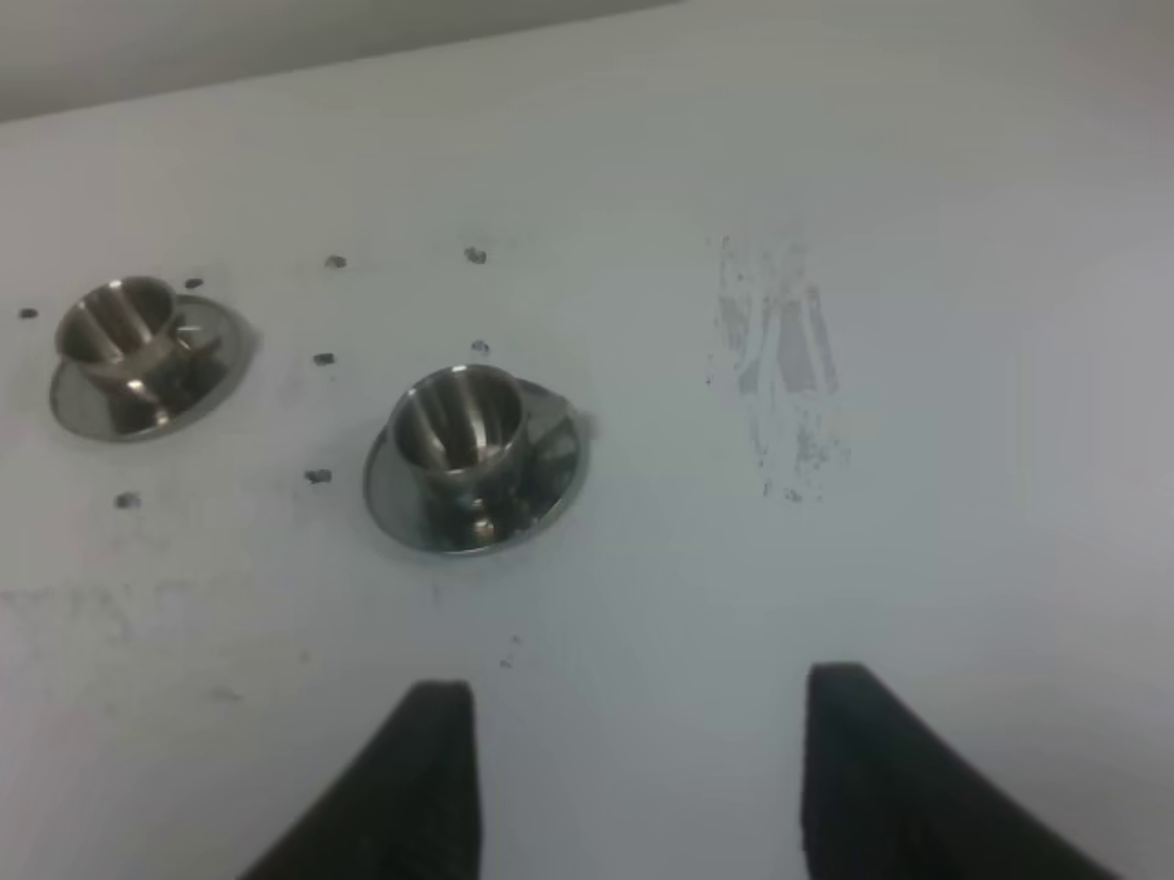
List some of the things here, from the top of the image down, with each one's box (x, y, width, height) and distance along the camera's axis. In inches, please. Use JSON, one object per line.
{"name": "metal cup", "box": [57, 277, 136, 130], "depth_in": 20.6}
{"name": "metal saucer", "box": [50, 295, 201, 147], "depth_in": 21.4}
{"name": "metal cup", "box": [387, 365, 141, 152], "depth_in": 18.1}
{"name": "metal saucer", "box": [363, 380, 224, 176], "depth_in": 17.9}

